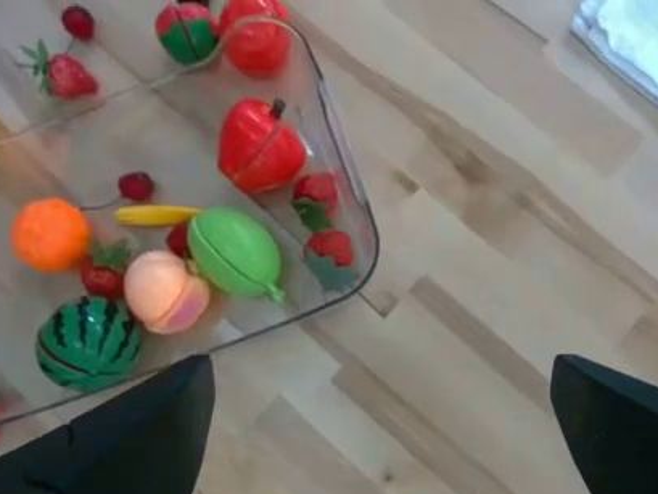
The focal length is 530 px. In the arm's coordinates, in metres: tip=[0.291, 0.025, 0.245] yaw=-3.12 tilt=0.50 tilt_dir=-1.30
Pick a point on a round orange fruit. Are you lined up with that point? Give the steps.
Round orange fruit: at (52, 234)
Spot straight below the gripper: (412, 362)
Error right in the image ~ -0.241 m
Error up in the image ~ 0.084 m
Image right, in the arm's axes = (cos(yaw), sin(yaw)) = (cos(-3.12), sin(-3.12)) = (-1.000, -0.022)
Image up, in the arm's axes = (-sin(yaw), cos(yaw)) = (0.022, -1.000)
Move = error right * image right + error up * image up = -0.241 * (-1.000, -0.022) + 0.084 * (0.022, -1.000) = (0.243, -0.079) m
New position = tip + move = (0.291, 0.025) + (0.243, -0.079) = (0.534, -0.054) m
Length of the move = sqrt(0.243**2 + (-0.079)**2) = 0.256 m
Lined up (within 0.02 m)? 0.256 >= 0.02, so no
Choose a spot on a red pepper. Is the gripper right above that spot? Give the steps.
Red pepper: at (258, 148)
Spot straight below the gripper: (412, 362)
Error right in the image ~ -0.096 m
Error up in the image ~ 0.135 m
Image right, in the arm's axes = (cos(yaw), sin(yaw)) = (cos(-3.12), sin(-3.12)) = (-1.000, -0.022)
Image up, in the arm's axes = (-sin(yaw), cos(yaw)) = (0.022, -1.000)
Move = error right * image right + error up * image up = -0.096 * (-1.000, -0.022) + 0.135 * (0.022, -1.000) = (0.099, -0.133) m
New position = tip + move = (0.291, 0.025) + (0.099, -0.133) = (0.390, -0.108) m
Length of the move = sqrt(0.099**2 + (-0.133)**2) = 0.166 m
Lined up (within 0.02 m)? 0.166 >= 0.02, so no
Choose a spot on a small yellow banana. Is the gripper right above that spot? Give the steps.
Small yellow banana: at (158, 216)
Spot straight below the gripper: (412, 362)
Error right in the image ~ -0.168 m
Error up in the image ~ 0.096 m
Image right, in the arm's axes = (cos(yaw), sin(yaw)) = (cos(-3.12), sin(-3.12)) = (-1.000, -0.022)
Image up, in the arm's axes = (-sin(yaw), cos(yaw)) = (0.022, -1.000)
Move = error right * image right + error up * image up = -0.168 * (-1.000, -0.022) + 0.096 * (0.022, -1.000) = (0.170, -0.092) m
New position = tip + move = (0.291, 0.025) + (0.170, -0.092) = (0.461, -0.067) m
Length of the move = sqrt(0.170**2 + (-0.092)**2) = 0.193 m
Lined up (within 0.02 m)? 0.193 >= 0.02, so no
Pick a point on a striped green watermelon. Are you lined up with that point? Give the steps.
Striped green watermelon: at (87, 341)
Spot straight below the gripper: (412, 362)
Error right in the image ~ -0.199 m
Error up in the image ~ 0.011 m
Image right, in the arm's axes = (cos(yaw), sin(yaw)) = (cos(-3.12), sin(-3.12)) = (-1.000, -0.022)
Image up, in the arm's axes = (-sin(yaw), cos(yaw)) = (0.022, -1.000)
Move = error right * image right + error up * image up = -0.199 * (-1.000, -0.022) + 0.011 * (0.022, -1.000) = (0.199, -0.007) m
New position = tip + move = (0.291, 0.025) + (0.199, -0.007) = (0.490, 0.018) m
Length of the move = sqrt(0.199**2 + (-0.007)**2) = 0.199 m
Lined up (within 0.02 m)? 0.199 >= 0.02, so no
